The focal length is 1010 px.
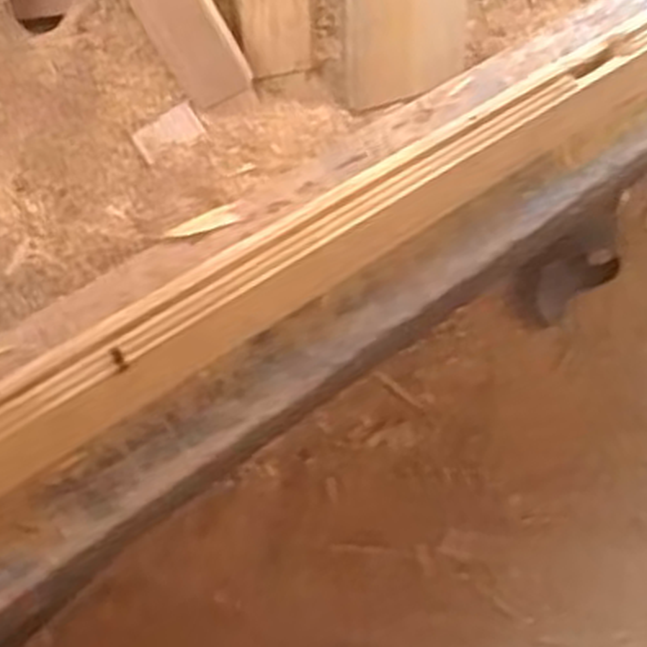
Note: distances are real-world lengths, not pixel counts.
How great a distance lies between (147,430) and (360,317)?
0.665 feet

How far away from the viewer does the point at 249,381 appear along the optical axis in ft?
2.656

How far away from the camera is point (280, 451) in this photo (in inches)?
56.28

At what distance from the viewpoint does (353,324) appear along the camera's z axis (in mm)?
853

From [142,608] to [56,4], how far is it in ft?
2.605

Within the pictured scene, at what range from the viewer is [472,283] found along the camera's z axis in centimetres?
92.4

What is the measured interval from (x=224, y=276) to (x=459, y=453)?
33.39 inches

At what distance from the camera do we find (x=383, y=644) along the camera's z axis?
4.545ft

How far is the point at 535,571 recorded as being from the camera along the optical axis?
4.812ft

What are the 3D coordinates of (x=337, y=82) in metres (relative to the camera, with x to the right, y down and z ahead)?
(0.018, -0.321, 1.313)

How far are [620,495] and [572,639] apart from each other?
219 mm

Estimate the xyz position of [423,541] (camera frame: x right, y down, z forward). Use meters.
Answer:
(0.135, 0.292, 1.452)

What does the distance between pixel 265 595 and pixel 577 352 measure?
0.613 meters

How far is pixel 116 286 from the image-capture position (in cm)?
82.4

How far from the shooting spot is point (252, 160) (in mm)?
1229

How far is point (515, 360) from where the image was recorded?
1588 mm

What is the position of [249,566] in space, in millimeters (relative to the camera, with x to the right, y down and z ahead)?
(-101, 315, 1396)
